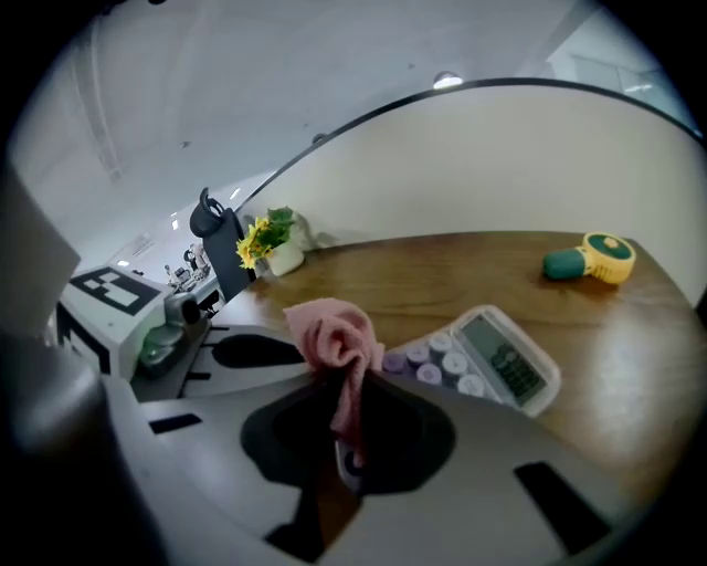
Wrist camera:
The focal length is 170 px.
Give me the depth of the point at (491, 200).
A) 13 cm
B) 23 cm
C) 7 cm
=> B
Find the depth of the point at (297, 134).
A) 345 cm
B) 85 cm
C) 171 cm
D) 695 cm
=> A
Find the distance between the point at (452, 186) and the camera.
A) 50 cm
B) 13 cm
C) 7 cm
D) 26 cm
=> D
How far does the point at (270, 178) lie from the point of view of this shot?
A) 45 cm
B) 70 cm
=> A
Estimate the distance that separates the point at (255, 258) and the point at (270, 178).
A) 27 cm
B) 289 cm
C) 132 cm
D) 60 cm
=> A
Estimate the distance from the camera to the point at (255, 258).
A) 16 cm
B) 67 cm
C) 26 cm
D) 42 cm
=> D
